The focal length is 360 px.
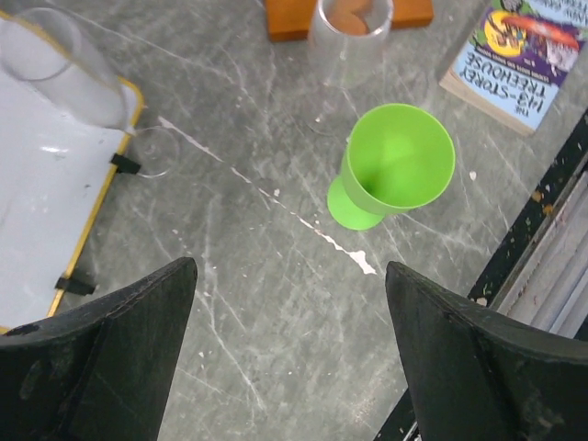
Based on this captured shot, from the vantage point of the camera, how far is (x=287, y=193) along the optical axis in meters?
0.435

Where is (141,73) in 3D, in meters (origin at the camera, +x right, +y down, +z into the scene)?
(-0.194, -0.191, 0.454)

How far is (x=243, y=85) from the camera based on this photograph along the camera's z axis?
0.454 metres

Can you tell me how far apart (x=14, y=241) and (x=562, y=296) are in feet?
2.005

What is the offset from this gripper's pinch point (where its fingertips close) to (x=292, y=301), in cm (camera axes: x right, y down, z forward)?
(-0.2, 7.2, 26.7)

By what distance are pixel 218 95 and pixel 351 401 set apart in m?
0.398

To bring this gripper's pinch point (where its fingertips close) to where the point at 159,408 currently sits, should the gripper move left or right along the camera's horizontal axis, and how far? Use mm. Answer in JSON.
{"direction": "left", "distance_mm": 44}

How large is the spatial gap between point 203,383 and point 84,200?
0.242m

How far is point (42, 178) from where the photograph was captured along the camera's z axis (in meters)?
0.372

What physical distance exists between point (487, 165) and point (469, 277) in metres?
0.142

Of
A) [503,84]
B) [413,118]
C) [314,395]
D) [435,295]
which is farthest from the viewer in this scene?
[503,84]

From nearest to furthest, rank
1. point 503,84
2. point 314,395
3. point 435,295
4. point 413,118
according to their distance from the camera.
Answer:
point 435,295, point 413,118, point 314,395, point 503,84

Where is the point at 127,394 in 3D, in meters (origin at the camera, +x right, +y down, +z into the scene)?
(-0.043, 0.044, 0.092)

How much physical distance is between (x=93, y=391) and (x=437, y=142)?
0.930ft

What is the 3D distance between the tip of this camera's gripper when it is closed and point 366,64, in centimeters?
23.1

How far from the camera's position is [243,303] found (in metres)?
0.414

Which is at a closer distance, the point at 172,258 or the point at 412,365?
the point at 412,365

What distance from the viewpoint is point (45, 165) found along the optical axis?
0.373m

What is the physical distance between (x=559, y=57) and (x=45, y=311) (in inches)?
26.66

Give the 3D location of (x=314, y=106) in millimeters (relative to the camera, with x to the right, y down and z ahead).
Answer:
(27, -147, 452)

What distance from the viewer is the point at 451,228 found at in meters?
0.433

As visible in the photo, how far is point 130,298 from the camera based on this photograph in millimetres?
99

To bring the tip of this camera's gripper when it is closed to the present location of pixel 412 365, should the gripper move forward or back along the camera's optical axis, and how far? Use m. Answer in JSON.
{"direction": "back", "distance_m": 0.032}

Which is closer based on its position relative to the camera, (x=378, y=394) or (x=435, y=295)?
(x=435, y=295)

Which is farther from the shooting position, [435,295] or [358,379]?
[358,379]

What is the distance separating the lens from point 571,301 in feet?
1.383

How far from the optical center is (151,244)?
16.62 inches
